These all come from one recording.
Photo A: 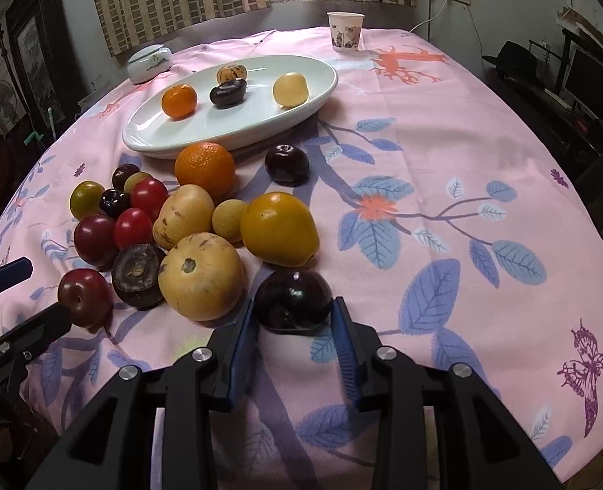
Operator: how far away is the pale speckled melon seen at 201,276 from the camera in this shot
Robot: 11.3 cm
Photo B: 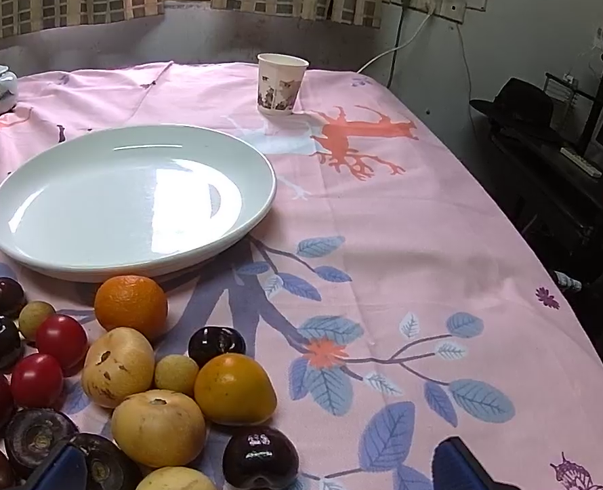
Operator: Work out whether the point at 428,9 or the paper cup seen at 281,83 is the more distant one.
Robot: the point at 428,9
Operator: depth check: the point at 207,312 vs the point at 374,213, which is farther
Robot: the point at 374,213
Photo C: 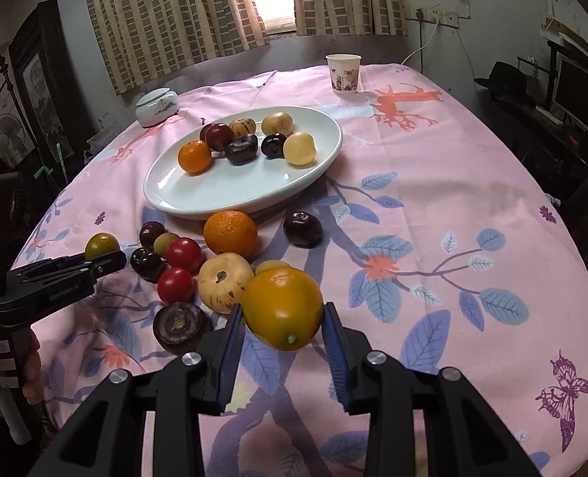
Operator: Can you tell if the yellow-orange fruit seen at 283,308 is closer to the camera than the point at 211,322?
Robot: yes
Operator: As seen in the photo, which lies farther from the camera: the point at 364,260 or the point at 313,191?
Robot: the point at 313,191
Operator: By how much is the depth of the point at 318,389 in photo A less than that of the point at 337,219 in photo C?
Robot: 12.8 cm
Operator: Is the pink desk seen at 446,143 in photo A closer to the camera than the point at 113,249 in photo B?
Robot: yes
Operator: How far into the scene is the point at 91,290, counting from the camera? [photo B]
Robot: 27.0 cm
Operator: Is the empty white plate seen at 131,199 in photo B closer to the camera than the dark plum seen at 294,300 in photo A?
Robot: no
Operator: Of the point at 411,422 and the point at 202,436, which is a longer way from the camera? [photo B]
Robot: the point at 411,422
